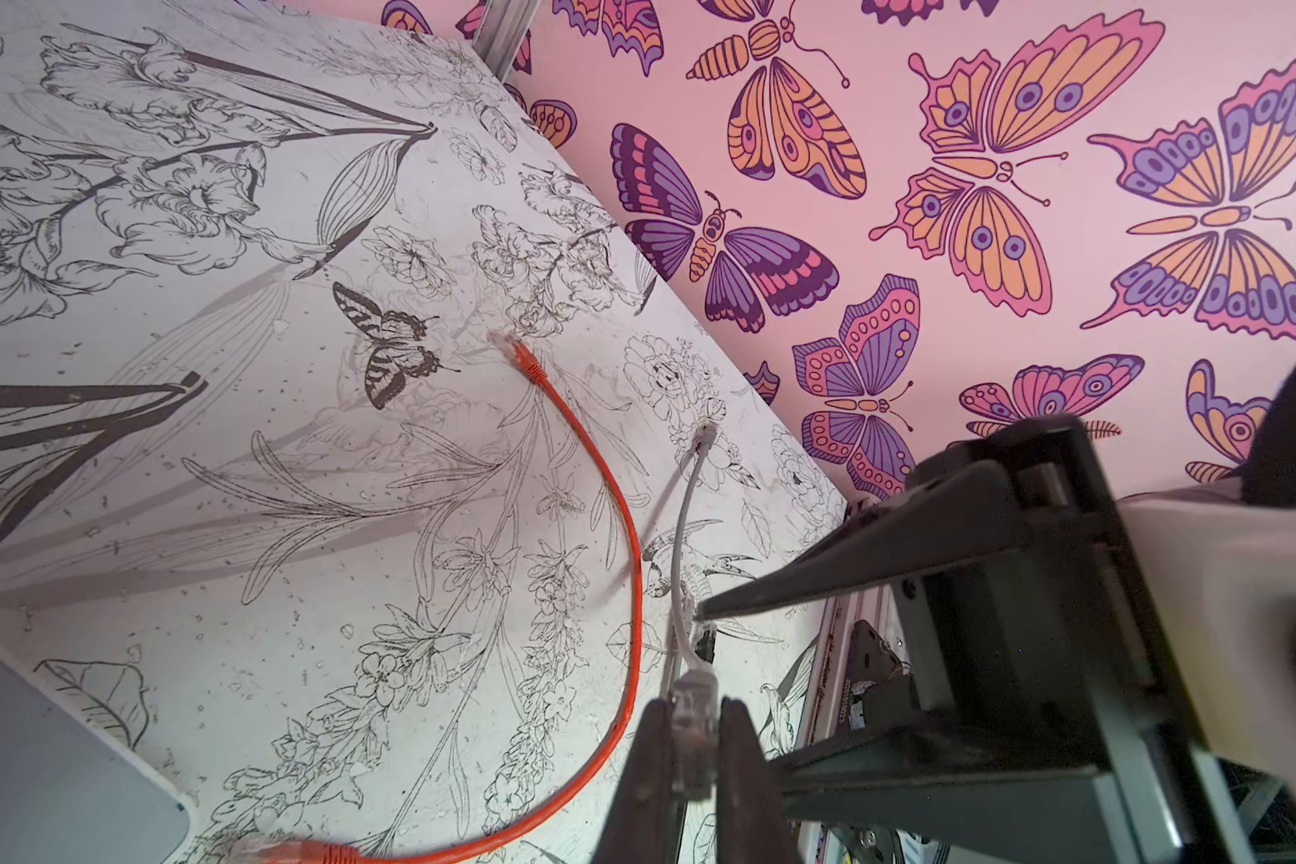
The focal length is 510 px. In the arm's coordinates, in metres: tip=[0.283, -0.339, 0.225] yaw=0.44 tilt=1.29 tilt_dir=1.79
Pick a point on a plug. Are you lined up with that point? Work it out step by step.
Plug: pixel (692, 735)
Going straight down, the gripper lands at: (378, 857)
Gap right in the image ≈ -0.004 m
Gap up in the image ≈ -0.001 m
Image right, in the arm's axes = (cos(yaw), sin(yaw)) = (cos(0.44), sin(0.44)) = (0.905, 0.426)
Image up, in the arm's axes = (-sin(yaw), cos(yaw)) = (-0.426, 0.905)
Move = gap right × image right + gap up × image up = -0.004 × (0.905, 0.426) + (-0.001) × (-0.426, 0.905) = (-0.003, -0.003) m
Goal = tip + move = (0.283, -0.339) + (-0.003, -0.003) = (0.280, -0.342) m
Distance to move = √((-0.003)² + (-0.003)²) = 0.004 m
Lined up (within 0.02 m)? 0.004 < 0.02, so yes
